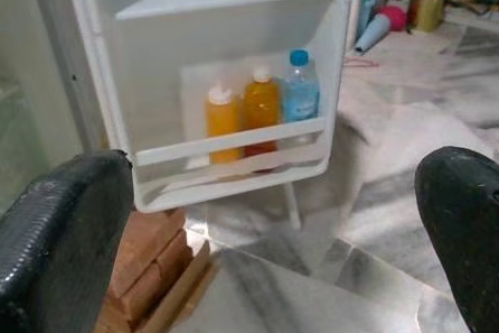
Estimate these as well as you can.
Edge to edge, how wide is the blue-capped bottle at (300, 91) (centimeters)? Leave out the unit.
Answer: 5.7
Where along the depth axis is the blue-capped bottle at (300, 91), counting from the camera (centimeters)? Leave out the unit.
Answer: 73.2
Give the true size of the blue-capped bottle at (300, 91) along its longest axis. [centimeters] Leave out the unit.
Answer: 11.8
